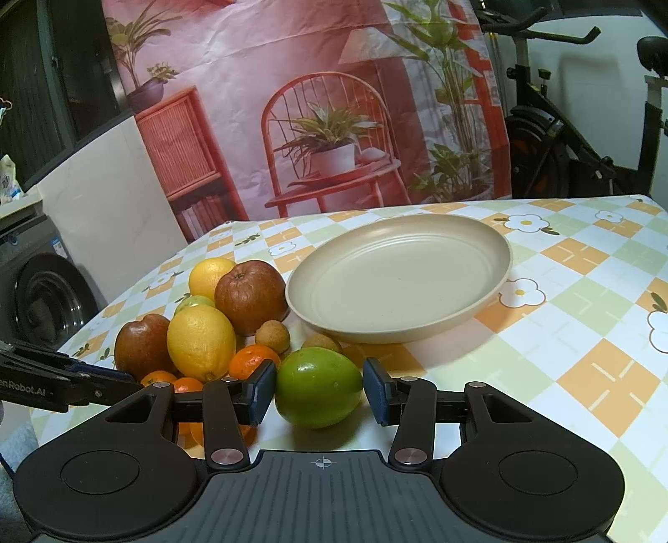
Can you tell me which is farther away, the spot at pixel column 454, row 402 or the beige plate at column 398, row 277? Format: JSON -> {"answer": "beige plate at column 398, row 277"}
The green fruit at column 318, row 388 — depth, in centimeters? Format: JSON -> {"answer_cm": 13.0}
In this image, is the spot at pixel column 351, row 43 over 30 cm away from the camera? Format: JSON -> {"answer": true}
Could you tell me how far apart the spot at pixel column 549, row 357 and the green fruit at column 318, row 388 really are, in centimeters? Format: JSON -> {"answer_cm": 14.1}
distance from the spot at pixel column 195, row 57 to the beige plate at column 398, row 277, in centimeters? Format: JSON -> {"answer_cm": 89.0}
